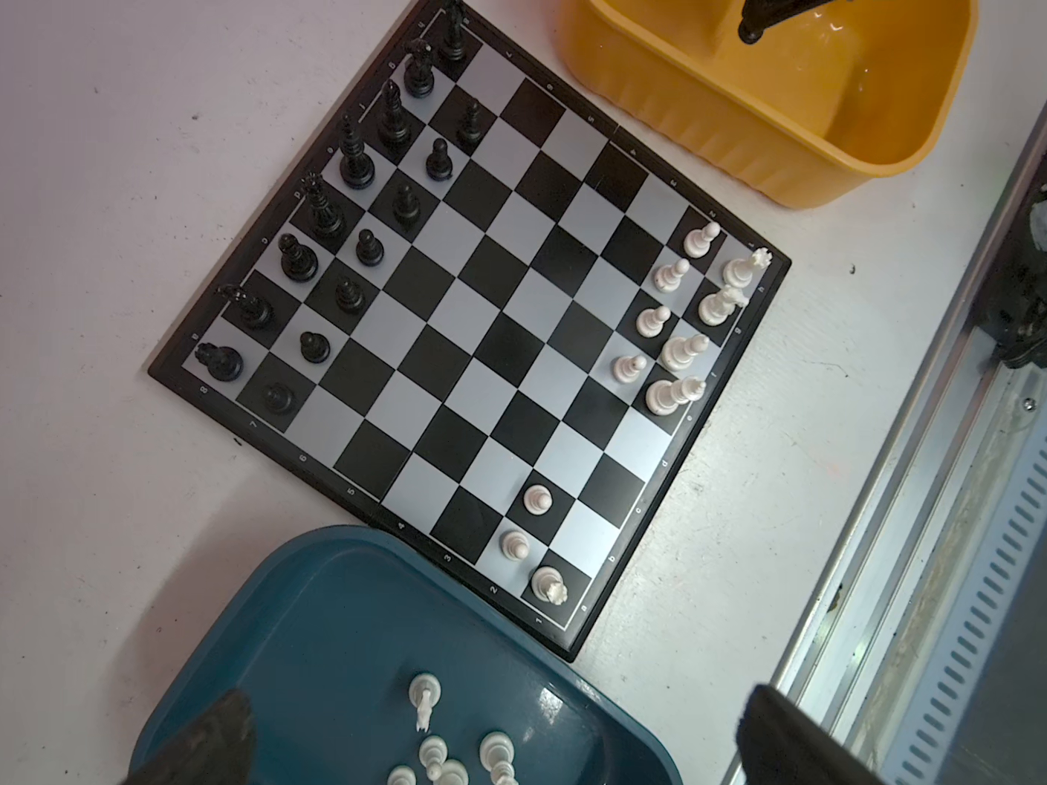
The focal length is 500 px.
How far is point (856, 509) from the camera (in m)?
0.342
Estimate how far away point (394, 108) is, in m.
0.288
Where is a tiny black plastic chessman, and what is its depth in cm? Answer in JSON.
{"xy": [299, 258], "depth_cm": 27.2}
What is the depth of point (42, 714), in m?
0.268
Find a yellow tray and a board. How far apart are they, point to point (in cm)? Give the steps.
Yellow tray: pixel (819, 109), depth ≈ 35.4 cm
Board: pixel (462, 400), depth ≈ 29.3 cm
Difference in the image plane ≈ 31.9 cm
Depth difference = 35.4 − 29.3 = 6.1 cm
Straight-line distance = √(difference in the image plane² + depth difference²) = √(31.9² + 6.1²) = 32.5 cm
